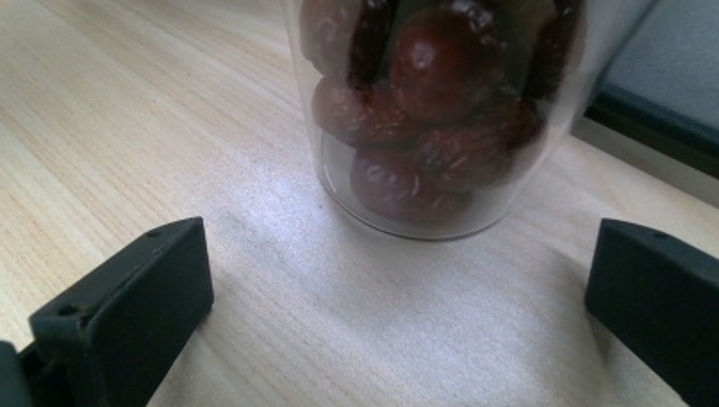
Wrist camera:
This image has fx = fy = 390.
What depth does the camera see the point at (668,250) at?
6.6 cm

What's the camera's distance to the point at (648,354)?
6.9 cm

Distance of the point at (379,302) from the lens?
9.6 cm

